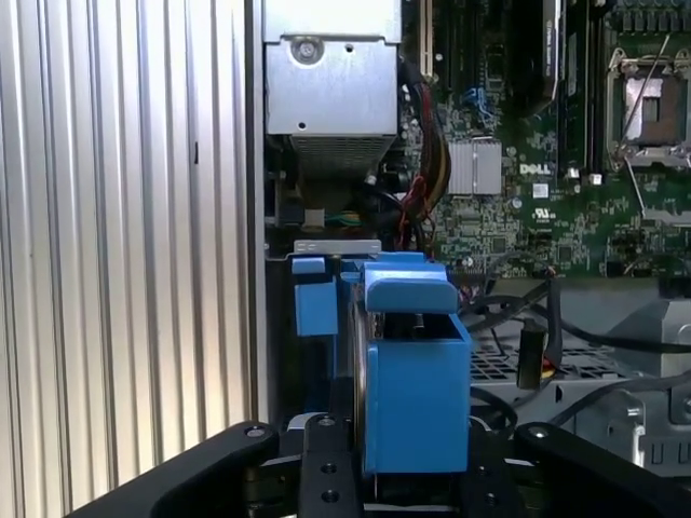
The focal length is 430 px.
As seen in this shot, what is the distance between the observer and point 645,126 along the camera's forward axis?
1.179 feet

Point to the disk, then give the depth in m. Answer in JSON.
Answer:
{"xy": [417, 398], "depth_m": 0.093}

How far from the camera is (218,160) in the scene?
370 millimetres

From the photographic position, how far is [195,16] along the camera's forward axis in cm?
36.4

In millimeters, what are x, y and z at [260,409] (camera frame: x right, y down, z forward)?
(-41, 70, 206)

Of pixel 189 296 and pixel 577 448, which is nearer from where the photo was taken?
pixel 577 448

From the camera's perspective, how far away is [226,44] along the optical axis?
367 millimetres

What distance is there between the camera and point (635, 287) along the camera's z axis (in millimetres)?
380

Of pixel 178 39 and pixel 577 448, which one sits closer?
pixel 577 448

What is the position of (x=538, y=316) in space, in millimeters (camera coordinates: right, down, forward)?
(169, 46, 372)

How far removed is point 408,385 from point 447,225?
0.278 m

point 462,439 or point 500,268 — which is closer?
point 462,439

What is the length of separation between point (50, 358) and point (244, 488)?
34.8cm

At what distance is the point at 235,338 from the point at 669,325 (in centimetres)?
32.8

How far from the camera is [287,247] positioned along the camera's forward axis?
237 millimetres

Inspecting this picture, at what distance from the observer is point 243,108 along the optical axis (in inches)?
14.56

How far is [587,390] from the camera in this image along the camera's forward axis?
0.282 metres

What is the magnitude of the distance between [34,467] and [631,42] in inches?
24.57
